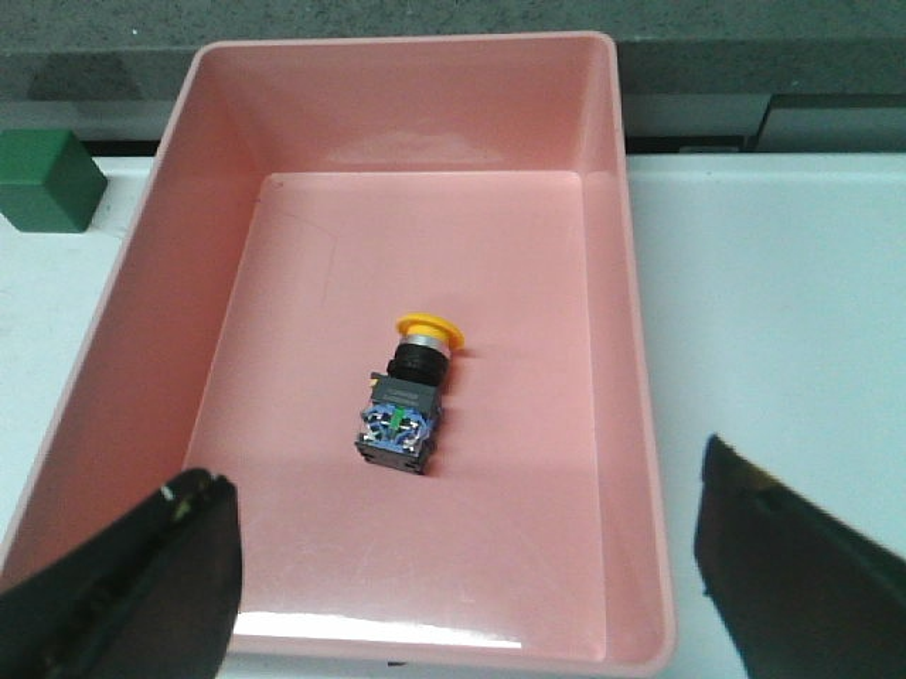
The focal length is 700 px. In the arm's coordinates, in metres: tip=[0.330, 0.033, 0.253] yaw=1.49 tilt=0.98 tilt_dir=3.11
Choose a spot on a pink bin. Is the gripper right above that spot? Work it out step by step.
Pink bin: pixel (344, 184)
Spot straight below the gripper: (502, 663)
Gap right in the image ≈ -0.092 m
Gap up in the image ≈ 0.309 m
Image right, in the arm's axes = (cos(yaw), sin(yaw)) = (cos(1.49), sin(1.49)) = (0.081, 0.997)
Image up, in the arm's axes = (-sin(yaw), cos(yaw)) = (-0.997, 0.081)
Move = gap right * image right + gap up * image up = -0.092 * (0.081, 0.997) + 0.309 * (-0.997, 0.081) = (-0.316, -0.067) m
New position = tip + move = (0.330, 0.033) + (-0.316, -0.067) = (0.014, -0.034) m
Distance to move = sqrt((-0.316)^2 + (-0.067)^2) = 0.323 m
Lined up (within 0.02 m)? 0.323 >= 0.02, so no
